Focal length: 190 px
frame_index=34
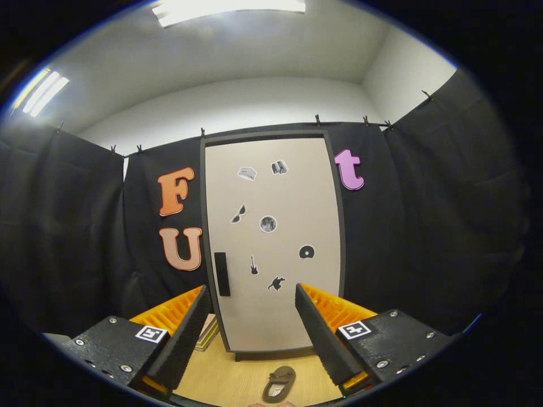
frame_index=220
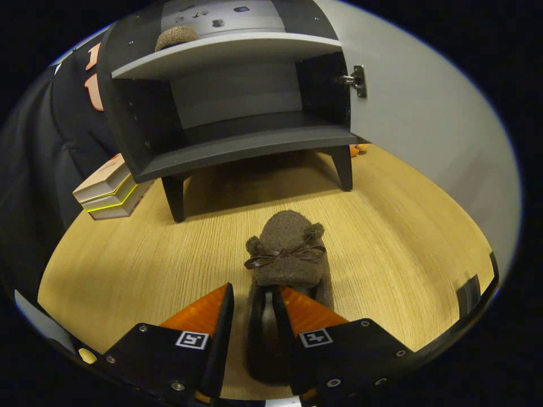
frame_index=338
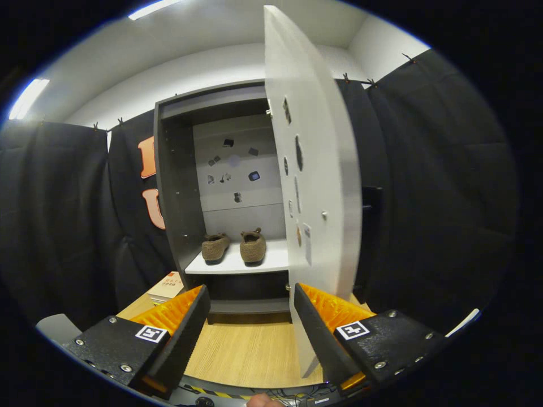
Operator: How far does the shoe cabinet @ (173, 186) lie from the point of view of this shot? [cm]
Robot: ~51.2cm.
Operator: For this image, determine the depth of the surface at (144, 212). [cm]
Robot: ~91.9cm.
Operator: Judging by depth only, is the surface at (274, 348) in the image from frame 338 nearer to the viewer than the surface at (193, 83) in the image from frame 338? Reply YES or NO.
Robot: YES.
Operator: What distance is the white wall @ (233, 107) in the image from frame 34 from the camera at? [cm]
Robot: ~153.7cm.
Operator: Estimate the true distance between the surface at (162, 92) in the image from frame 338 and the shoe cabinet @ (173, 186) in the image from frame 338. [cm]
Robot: ~116.4cm.
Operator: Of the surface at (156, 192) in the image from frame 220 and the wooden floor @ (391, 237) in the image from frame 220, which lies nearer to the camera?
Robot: The wooden floor @ (391, 237) in the image from frame 220.
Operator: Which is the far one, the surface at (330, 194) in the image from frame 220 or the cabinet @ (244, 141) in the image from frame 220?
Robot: The surface at (330, 194) in the image from frame 220.
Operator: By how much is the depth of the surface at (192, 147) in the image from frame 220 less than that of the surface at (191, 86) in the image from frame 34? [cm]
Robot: 141.7cm.
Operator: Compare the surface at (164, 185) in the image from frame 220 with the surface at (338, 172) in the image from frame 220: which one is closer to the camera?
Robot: The surface at (164, 185) in the image from frame 220.
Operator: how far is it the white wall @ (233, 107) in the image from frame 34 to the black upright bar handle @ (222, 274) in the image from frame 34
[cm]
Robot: ~171.0cm.
